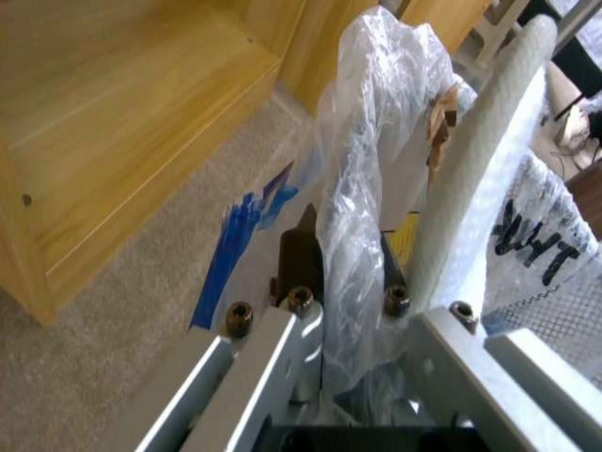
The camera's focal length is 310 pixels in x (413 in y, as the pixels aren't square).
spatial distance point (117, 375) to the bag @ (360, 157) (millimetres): 421
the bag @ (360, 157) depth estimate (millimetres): 115
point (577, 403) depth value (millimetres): 63
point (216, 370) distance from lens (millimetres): 83
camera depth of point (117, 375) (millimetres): 400
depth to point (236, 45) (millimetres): 660
